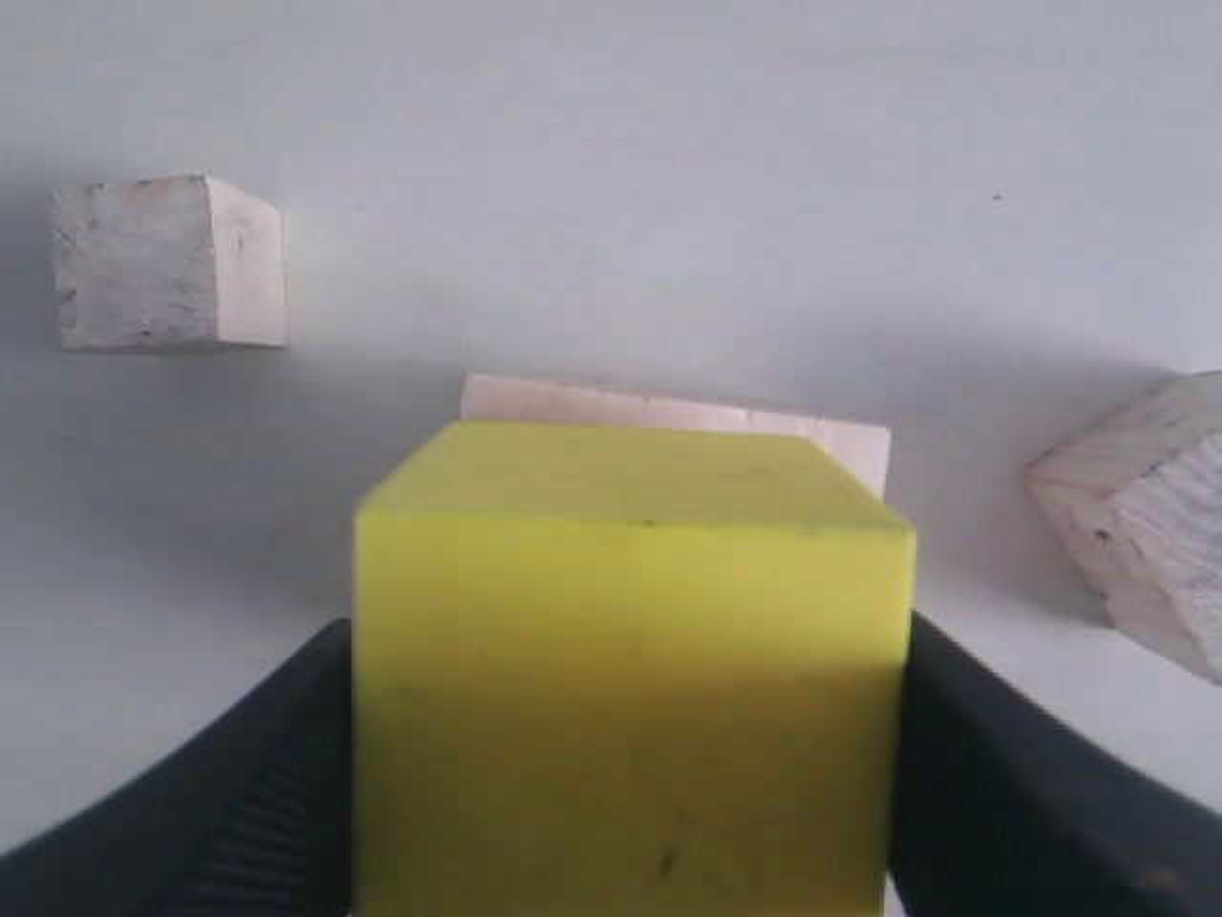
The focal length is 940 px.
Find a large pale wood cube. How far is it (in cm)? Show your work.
Pixel: (167, 262)
Endpoints: (166, 178), (172, 350)
Apparent size = sqrt((172 - 166)**2 + (350 - 178)**2) = 172 px
Actual size ~ 3.9 cm
Depth = focal length * actual size / apparent size = 940 * 3.9 / 172 = 21.3 cm
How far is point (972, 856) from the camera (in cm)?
8.2
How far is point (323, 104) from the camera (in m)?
0.257
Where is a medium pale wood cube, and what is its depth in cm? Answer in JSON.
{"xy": [860, 447], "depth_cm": 17.1}
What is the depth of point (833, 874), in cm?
6.5
